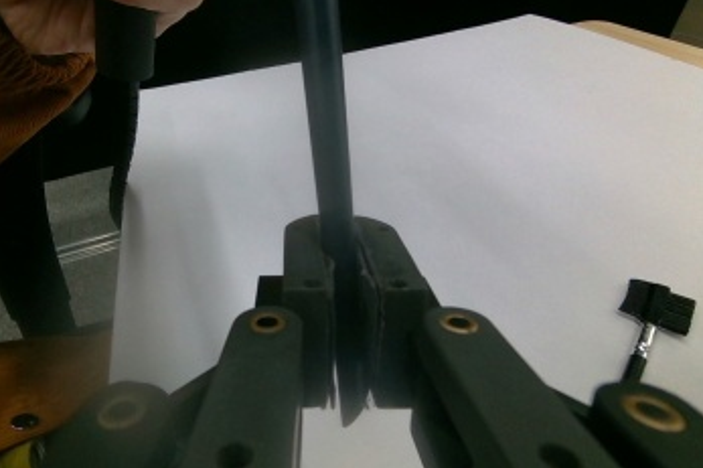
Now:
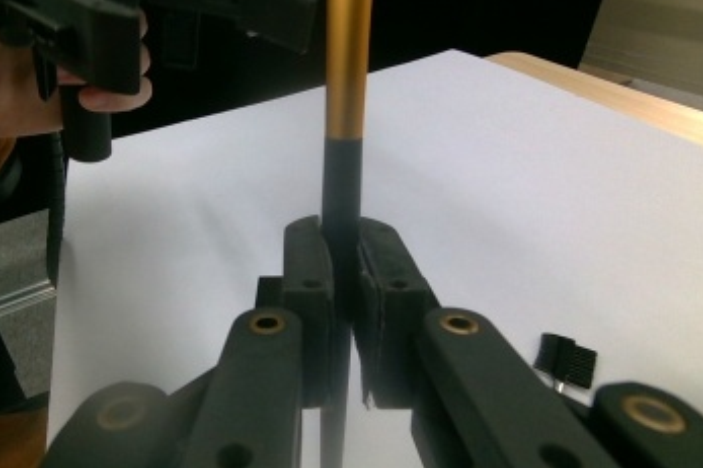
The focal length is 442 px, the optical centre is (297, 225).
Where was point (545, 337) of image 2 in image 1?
[634, 283]
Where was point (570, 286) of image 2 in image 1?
[662, 238]
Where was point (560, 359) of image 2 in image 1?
[651, 305]
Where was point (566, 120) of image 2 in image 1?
[658, 83]
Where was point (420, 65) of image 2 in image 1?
[494, 29]
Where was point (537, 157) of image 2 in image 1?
[625, 116]
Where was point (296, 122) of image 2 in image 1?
[362, 76]
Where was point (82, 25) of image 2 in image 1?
moved
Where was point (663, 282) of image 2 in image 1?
out of view
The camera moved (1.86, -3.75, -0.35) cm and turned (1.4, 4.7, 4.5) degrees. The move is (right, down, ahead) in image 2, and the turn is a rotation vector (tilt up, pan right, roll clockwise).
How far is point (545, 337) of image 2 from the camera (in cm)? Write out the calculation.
Same point in image 1: (634, 283)
Lens distortion: small
Corrected for the turn = (634, 283) rotated by (-1.4, -4.7, -4.5) degrees = (584, 267)
Parallax in y = 267 - 337 = -70 px
Pixels from centre = 267 - 225 = 42 px
Depth = (focal length * move down - pixels from centre * move ahead) / parallax = (442 * (-3.75) - 42 * (-0.35)) / (-70) = (-1657.5 - (-14.7)) / (-70) = -1642.8 / (-70) = 23.5 cm
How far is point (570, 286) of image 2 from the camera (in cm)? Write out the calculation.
Same point in image 1: (662, 238)
Lens distortion: small
Corrected for the turn = (662, 238) rotated by (-1.4, -4.7, -4.5) degrees = (605, 222)
Parallax in y = 222 - 286 = -64 px
Pixels from centre = 222 - 225 = -3 px
Depth = (focal length * move down - pixels from centre * move ahead) / parallax = (442 * (-3.75) - (-3) * (-0.35)) / (-64) = (-1657.5 - 1.05) / (-64) = -1658.55 / (-64) = 25.9 cm
